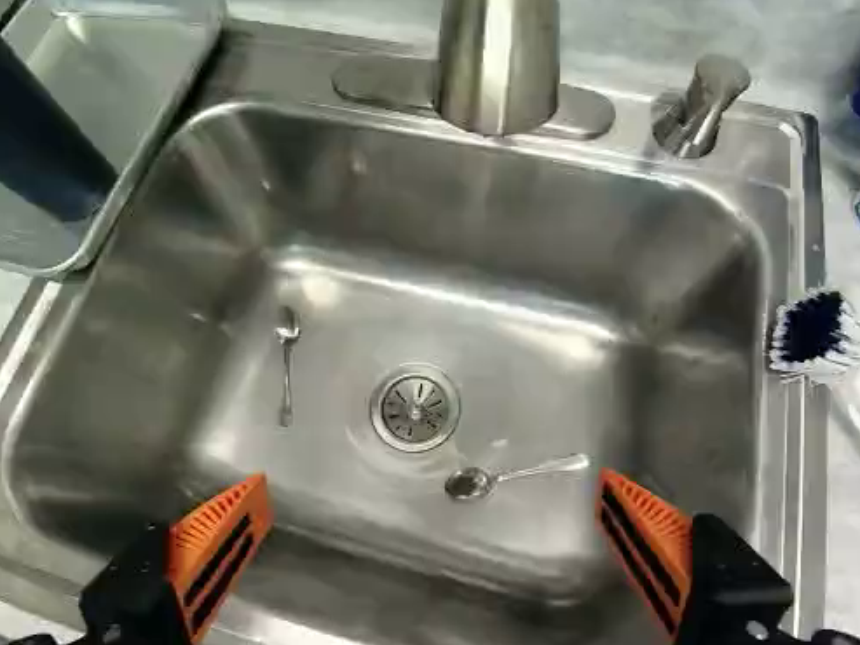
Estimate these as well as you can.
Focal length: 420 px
Suppose we store range-from-camera for the faucet and the drain. Which gets the maximum of the two ranges, the faucet or the drain?

The drain.

Suppose the faucet and the drain were shifted, keeping their distances from the camera, so it looked straight through both. Which would be at the back, the faucet or the drain?

The drain.

Would the shallow metal tray seen at (143,4) survive a crop that discards the right half of the image?

Yes.

When a scanner sweeps this picture from top to bottom, does it reach the faucet earlier than the drain?

Yes.

